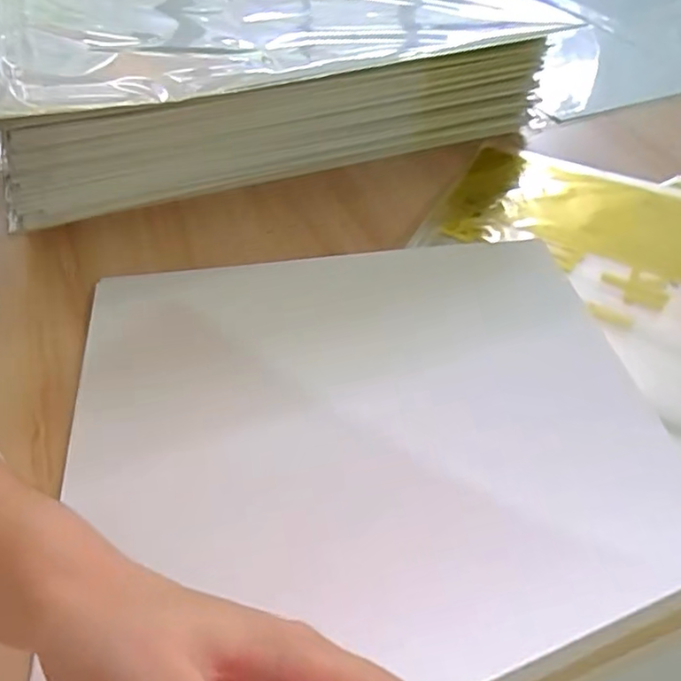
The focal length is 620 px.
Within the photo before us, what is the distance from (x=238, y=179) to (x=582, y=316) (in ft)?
1.086

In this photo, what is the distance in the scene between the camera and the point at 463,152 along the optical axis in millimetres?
685

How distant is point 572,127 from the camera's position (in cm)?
75.3

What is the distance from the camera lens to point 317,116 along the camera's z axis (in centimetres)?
58.5

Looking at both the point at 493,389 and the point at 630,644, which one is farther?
the point at 493,389

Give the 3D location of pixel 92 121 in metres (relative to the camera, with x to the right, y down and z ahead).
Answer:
(-0.213, -0.187, 0.486)

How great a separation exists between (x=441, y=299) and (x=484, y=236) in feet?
0.367

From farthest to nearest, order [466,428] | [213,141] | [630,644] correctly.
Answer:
[213,141]
[466,428]
[630,644]

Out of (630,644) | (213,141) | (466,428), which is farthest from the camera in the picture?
(213,141)

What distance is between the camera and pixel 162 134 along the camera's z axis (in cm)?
52.7

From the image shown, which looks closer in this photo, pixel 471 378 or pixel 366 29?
pixel 471 378

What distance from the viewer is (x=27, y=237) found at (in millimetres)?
525

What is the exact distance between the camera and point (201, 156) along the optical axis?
1.833 feet

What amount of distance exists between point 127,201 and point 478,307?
0.332 metres

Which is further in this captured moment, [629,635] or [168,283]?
[168,283]

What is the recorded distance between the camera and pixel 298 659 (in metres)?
0.191

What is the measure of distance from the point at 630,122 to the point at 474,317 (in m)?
0.432

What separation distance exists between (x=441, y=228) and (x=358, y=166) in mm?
123

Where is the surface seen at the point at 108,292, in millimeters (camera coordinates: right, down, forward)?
(-194, -40, 496)

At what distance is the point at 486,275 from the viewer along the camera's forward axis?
520 millimetres

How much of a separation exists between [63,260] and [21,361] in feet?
0.325

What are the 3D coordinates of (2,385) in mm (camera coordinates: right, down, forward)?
(-261, 35, 457)

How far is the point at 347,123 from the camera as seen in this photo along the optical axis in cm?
60.4
